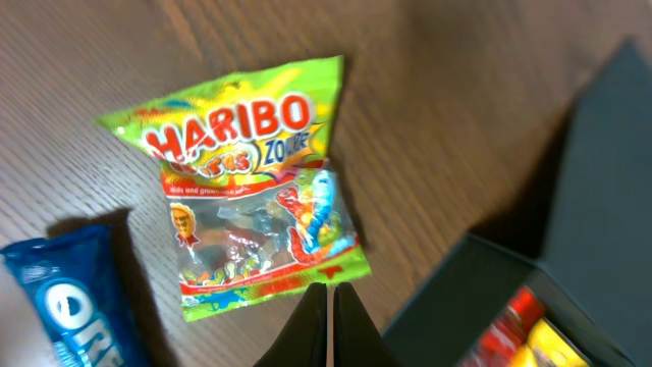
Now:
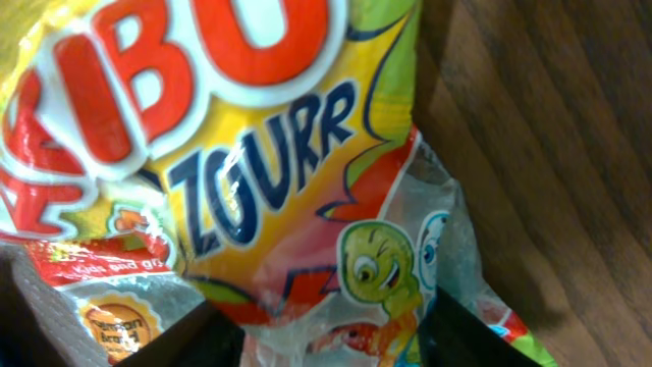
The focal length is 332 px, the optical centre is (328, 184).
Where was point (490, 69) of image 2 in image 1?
[343, 127]
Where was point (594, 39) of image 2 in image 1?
[373, 119]
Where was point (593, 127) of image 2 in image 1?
[379, 147]
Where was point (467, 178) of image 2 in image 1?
[339, 165]
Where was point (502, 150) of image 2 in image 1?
[351, 154]
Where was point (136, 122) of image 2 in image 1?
[239, 135]
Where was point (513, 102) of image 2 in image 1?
[352, 138]
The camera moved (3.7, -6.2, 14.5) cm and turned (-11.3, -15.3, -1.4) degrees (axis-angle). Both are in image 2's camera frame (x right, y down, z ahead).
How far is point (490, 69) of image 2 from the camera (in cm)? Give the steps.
Same point in image 1: (343, 127)
Lens distortion: small
Without the rotation = (343, 127) rotated by (11.3, 15.3, 1.4) degrees = (442, 52)
Disparity in x = 442 - 490 = -48 px
Pixels from centre = 442 - 328 = 114 px
Depth = (focal length × move right - pixels from centre × move ahead) / disparity = (332 × 3.7 - 114 × 14.5) / (-48) = (1228.4 - 1653) / (-48) = -424.6 / (-48) = 8.8 cm
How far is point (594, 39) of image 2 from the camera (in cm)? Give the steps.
Same point in image 1: (373, 119)
Lens distortion: small
Without the rotation = (373, 119) rotated by (11.3, 15.3, 1.4) degrees = (478, 41)
Disparity in x = 478 - 594 = -116 px
Pixels from centre = 478 - 328 = 150 px
Depth = (focal length × move right - pixels from centre × move ahead) / disparity = (332 × 3.7 - 150 × 14.5) / (-116) = (1228.4 - 2175) / (-116) = -946.6 / (-116) = 8.2 cm
